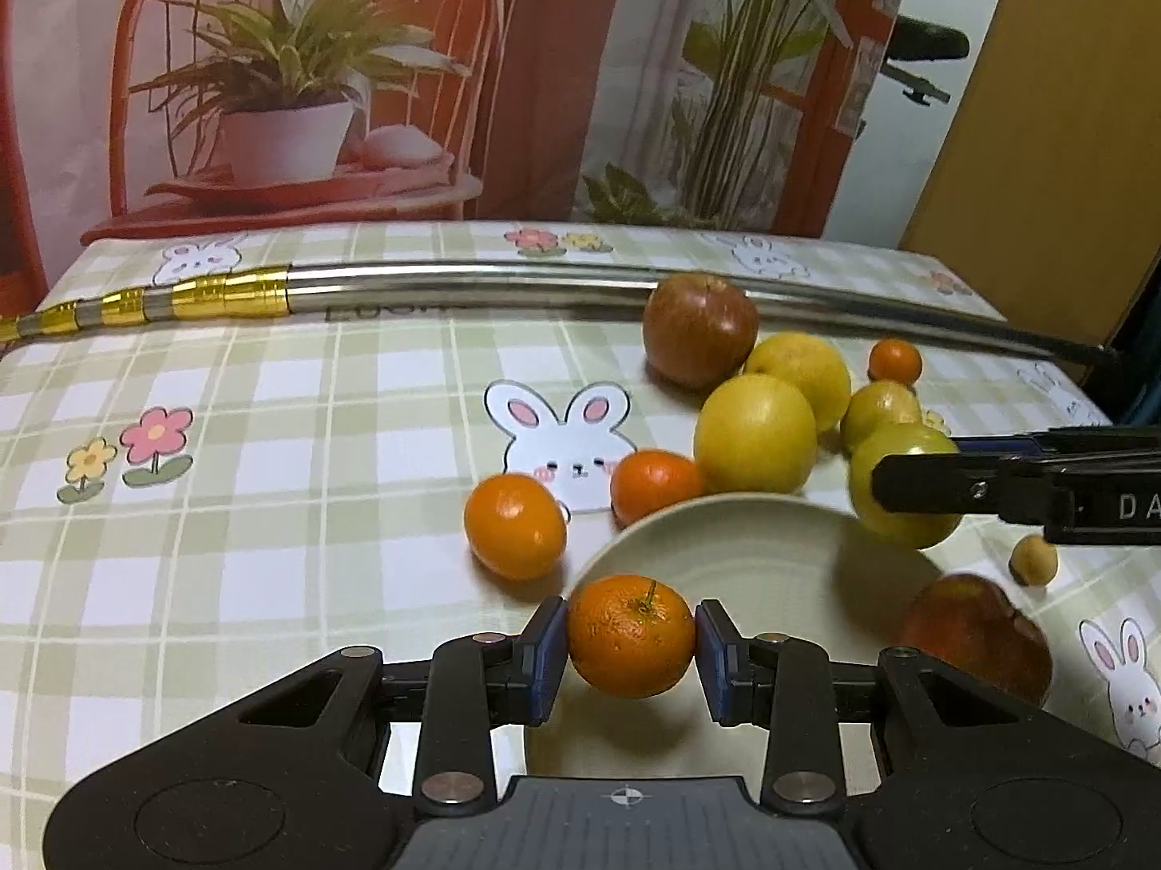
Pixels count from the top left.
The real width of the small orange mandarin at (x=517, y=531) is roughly 0.034 meters.
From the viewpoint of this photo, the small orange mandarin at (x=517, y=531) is 0.199 meters away.
